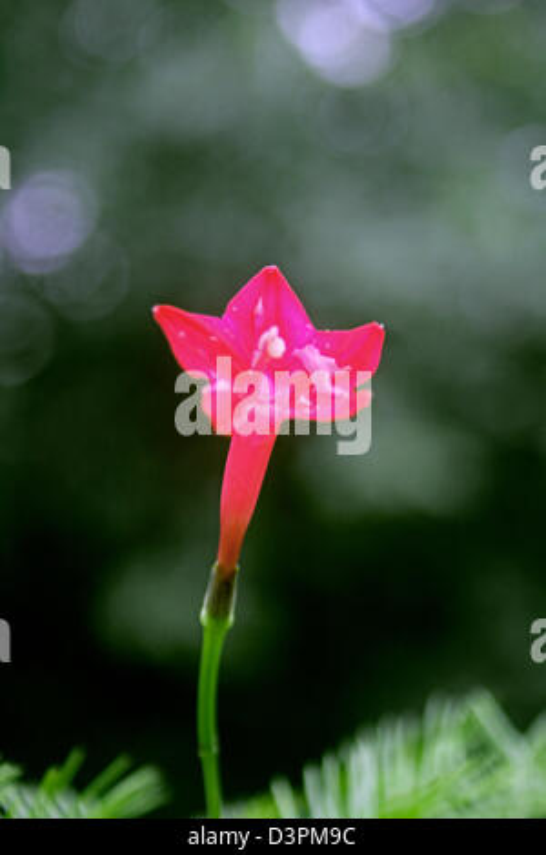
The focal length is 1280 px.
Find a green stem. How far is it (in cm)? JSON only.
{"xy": [210, 683], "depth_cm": 10.8}
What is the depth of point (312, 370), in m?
0.10
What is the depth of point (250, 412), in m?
0.10
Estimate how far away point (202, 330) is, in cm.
10.3
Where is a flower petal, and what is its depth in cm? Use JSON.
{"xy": [268, 311], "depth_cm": 10.7}
